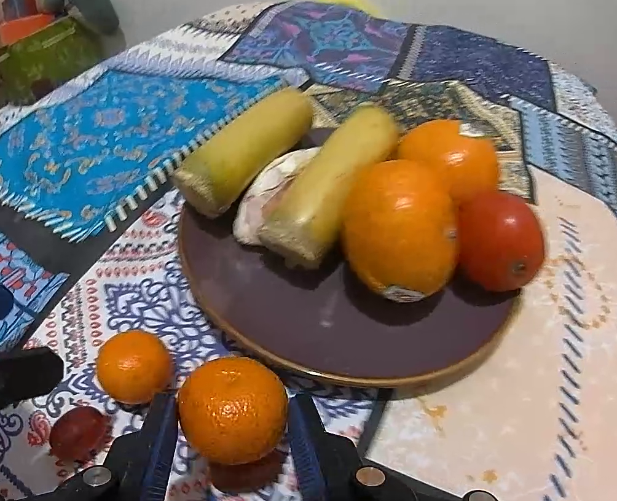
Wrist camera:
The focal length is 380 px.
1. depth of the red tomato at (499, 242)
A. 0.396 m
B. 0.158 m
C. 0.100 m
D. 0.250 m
B.
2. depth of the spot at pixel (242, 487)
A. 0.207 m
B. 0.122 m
B.
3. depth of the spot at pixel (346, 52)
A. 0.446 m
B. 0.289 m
A.
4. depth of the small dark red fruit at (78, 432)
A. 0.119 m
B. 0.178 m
A.
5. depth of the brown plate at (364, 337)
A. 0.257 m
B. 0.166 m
B.
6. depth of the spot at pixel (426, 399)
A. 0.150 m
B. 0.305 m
A.
